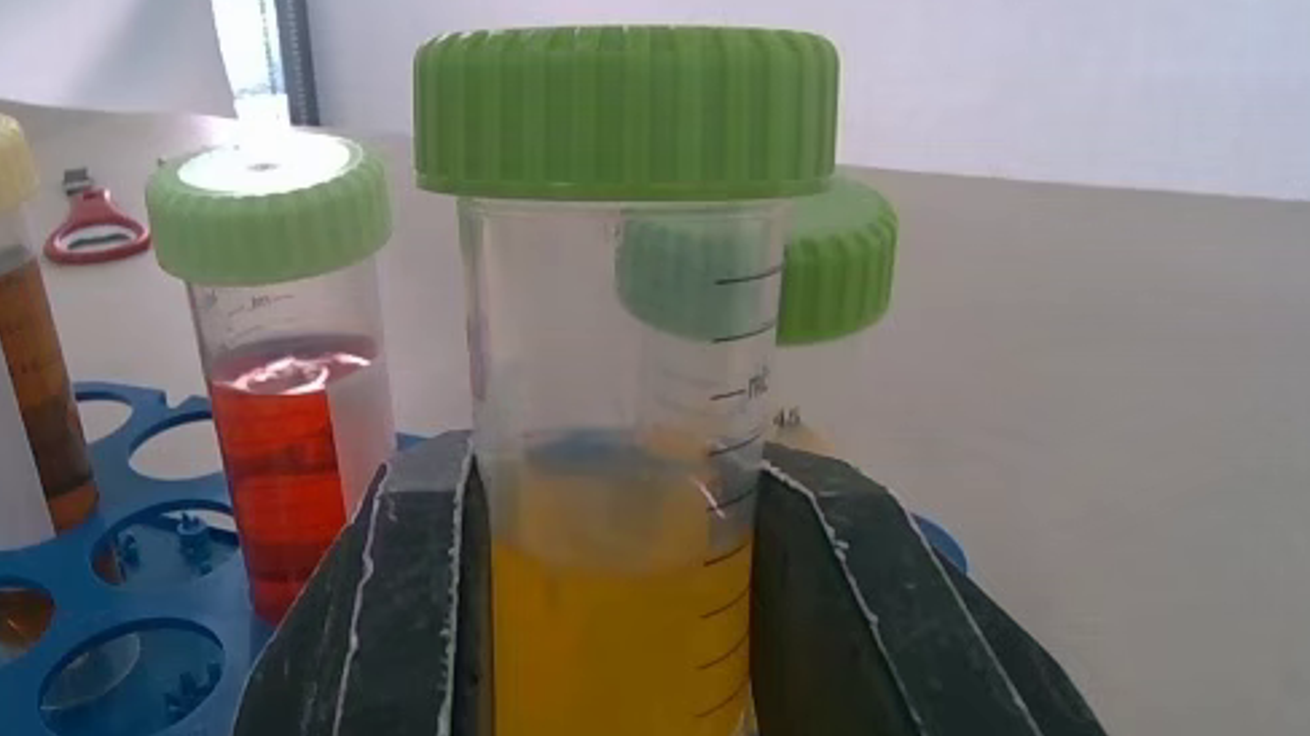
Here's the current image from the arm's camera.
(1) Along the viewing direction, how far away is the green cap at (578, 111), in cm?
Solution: About 7.2 cm.
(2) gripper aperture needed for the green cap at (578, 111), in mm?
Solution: Roughly 11 mm.
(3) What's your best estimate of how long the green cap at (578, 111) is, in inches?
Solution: Roughly 1.2 in at its longest.
